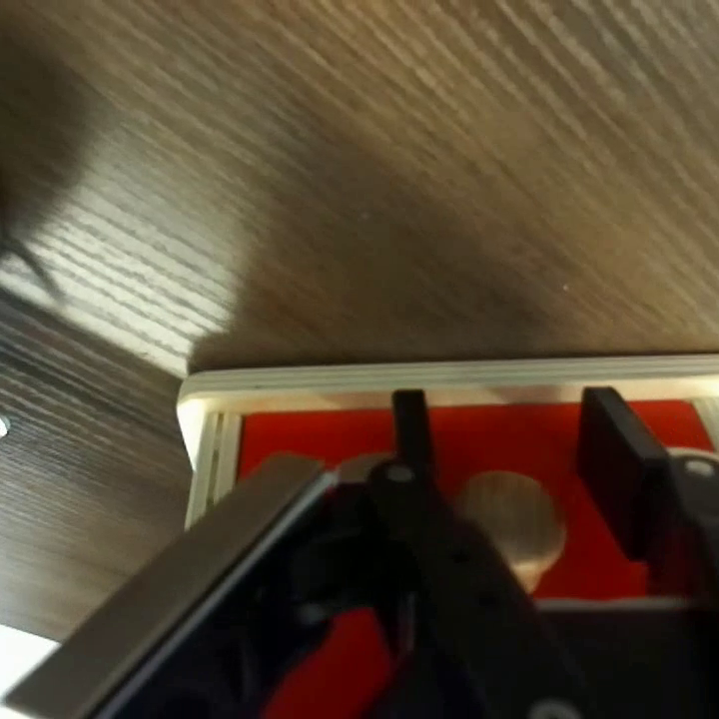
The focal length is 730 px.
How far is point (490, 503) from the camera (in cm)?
16.1
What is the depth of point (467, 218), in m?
0.16
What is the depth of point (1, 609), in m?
0.28
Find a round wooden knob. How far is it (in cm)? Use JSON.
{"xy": [502, 500], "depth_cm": 16.1}
